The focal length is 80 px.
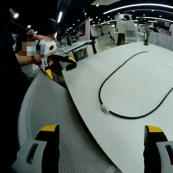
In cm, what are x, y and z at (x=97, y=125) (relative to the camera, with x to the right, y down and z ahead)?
(3.0, 11.7, 20.3)

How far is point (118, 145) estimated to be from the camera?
0.14m

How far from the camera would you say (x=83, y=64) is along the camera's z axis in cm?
59.2

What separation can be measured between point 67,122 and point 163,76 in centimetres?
47.0

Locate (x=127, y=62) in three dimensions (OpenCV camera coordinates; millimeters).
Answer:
(256, -158, 421)

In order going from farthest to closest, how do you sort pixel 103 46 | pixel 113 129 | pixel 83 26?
pixel 103 46 > pixel 83 26 > pixel 113 129

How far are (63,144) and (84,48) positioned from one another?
6.856ft

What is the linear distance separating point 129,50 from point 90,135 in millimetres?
735

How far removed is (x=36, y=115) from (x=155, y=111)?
355 mm

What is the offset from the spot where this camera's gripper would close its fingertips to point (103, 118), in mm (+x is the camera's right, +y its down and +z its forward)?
(27, 31, 94)

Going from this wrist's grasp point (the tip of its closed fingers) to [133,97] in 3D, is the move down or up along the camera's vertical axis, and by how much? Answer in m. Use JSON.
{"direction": "up", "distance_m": 0.028}

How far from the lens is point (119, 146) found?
133 mm

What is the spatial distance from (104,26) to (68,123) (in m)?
6.09

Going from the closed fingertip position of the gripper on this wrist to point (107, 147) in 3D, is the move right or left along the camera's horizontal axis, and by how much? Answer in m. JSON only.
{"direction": "right", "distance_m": 0.024}

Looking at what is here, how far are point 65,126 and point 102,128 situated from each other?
4.41 inches

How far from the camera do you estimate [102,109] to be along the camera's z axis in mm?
240

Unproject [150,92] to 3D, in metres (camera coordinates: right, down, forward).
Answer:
(0.235, 0.021, 0.212)

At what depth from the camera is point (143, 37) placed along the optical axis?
5.723 ft

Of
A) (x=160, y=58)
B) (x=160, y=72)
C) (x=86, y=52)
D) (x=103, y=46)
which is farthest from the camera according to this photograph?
(x=103, y=46)

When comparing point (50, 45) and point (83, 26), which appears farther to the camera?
point (83, 26)

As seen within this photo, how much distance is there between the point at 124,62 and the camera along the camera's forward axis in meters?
0.43

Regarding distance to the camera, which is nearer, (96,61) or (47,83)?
(47,83)

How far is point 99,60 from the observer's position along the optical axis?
0.56m

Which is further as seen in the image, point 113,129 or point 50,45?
point 50,45

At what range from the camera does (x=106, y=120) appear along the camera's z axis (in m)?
0.21

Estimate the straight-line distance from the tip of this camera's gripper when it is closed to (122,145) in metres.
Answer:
0.10

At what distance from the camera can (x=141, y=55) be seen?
0.45 meters
